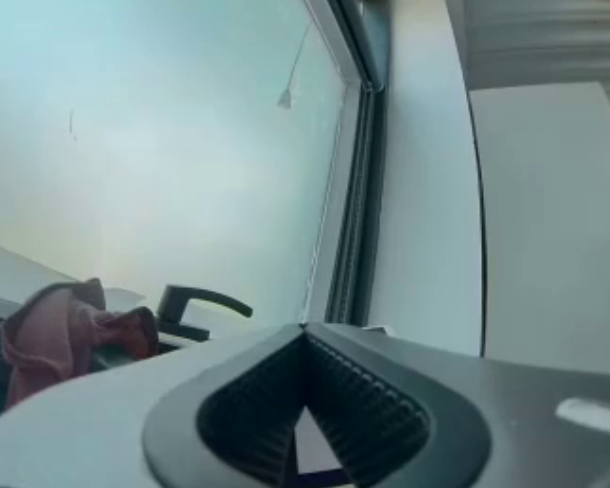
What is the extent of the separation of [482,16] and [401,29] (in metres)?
0.802

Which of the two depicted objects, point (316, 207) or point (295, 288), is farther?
point (316, 207)

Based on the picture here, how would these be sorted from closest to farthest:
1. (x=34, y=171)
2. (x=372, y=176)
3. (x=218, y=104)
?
1. (x=34, y=171)
2. (x=218, y=104)
3. (x=372, y=176)

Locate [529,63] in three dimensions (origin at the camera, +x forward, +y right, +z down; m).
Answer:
(1.321, 1.466, -1.075)

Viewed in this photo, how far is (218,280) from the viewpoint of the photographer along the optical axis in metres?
0.383

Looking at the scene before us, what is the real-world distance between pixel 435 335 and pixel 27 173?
0.708 meters

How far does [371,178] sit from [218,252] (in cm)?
47.9

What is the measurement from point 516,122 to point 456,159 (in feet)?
0.696

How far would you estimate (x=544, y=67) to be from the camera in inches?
51.55

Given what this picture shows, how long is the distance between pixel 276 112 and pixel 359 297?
0.436 meters

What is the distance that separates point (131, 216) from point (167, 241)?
53 mm

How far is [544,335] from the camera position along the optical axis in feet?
1.675

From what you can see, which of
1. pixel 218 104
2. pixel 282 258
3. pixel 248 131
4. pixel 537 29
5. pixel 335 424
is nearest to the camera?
pixel 335 424

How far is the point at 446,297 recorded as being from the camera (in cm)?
61.1

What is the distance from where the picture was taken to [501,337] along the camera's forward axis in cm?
54.2

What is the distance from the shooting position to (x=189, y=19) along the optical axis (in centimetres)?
27.8

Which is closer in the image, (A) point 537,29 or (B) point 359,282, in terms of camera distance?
(B) point 359,282

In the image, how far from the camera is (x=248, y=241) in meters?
0.436

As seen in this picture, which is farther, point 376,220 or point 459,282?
point 376,220

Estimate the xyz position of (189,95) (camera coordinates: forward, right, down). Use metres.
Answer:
(0.302, -0.142, -0.178)

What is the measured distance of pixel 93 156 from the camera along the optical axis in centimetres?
21.6

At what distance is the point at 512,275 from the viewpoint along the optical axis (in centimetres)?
56.5

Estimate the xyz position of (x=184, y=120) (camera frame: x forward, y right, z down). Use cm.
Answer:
(30.2, -14.5, -14.4)
